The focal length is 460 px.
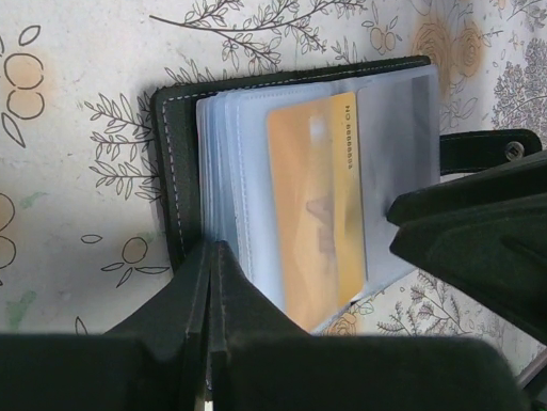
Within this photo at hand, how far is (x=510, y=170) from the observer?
0.191 metres

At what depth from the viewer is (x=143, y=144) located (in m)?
0.132

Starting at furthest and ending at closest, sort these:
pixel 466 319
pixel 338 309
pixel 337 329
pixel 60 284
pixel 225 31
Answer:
pixel 466 319 → pixel 337 329 → pixel 338 309 → pixel 225 31 → pixel 60 284

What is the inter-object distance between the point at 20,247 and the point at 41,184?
1.7 centimetres

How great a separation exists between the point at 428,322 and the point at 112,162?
0.210m

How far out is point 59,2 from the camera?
4.32 inches

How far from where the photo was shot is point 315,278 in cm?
17.5

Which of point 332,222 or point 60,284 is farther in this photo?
point 332,222

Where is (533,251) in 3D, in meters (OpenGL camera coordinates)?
(0.088, -0.015, -0.168)

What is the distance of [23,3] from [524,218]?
0.167 meters

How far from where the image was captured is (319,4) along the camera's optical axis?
0.579 ft

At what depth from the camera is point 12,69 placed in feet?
0.342

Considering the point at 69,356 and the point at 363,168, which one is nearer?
the point at 69,356

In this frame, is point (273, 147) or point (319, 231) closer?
point (273, 147)

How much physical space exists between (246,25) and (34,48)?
7.2 centimetres

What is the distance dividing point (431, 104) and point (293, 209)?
104 millimetres

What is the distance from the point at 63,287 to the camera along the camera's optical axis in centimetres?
12.1

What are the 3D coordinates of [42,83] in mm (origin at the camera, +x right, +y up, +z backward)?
(-59, 31, -110)

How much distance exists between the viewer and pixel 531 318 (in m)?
0.171

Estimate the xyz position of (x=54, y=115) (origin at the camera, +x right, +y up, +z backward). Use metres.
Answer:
(-0.057, 0.023, -0.113)

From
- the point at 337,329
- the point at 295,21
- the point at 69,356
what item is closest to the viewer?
the point at 69,356

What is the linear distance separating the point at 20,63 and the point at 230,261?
7.3 centimetres

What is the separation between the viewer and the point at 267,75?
0.527 ft
